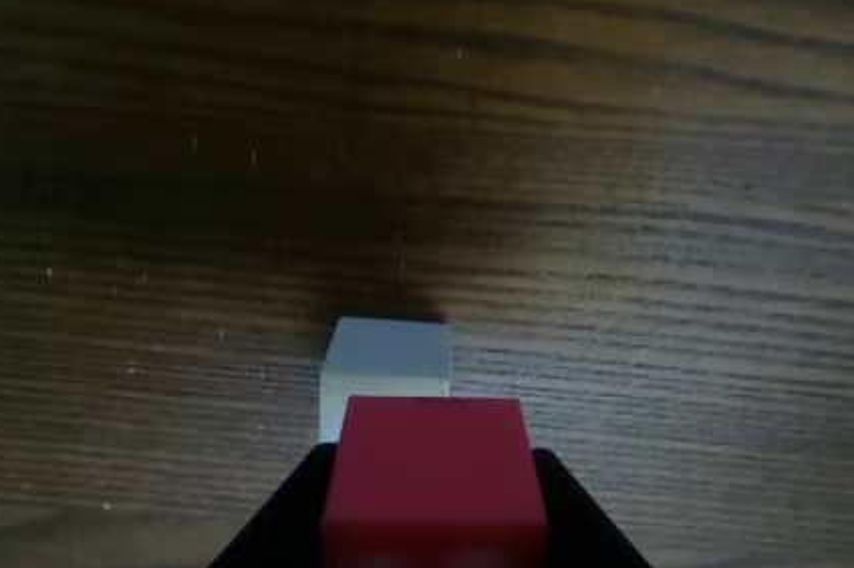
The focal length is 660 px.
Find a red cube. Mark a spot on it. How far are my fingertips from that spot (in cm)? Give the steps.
Where the fingertips would meet: pixel (426, 486), depth: about 9.6 cm
Red cube: pixel (432, 512), depth: about 7.7 cm
Forward = object depth - fingertip depth = 7.7 - 9.6 = -1.9 cm
Right of the fingertips: about 0.1 cm
Down from the fingertips: about -0.4 cm
Straight-line distance = sqrt(forward^2 + right^2 + down^2) = sqrt((-1.9)^2 + 0.1^2 + (-0.4)^2) = 1.9 cm
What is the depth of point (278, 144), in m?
0.142
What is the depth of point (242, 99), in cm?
14.0
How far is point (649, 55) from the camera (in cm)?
13.6
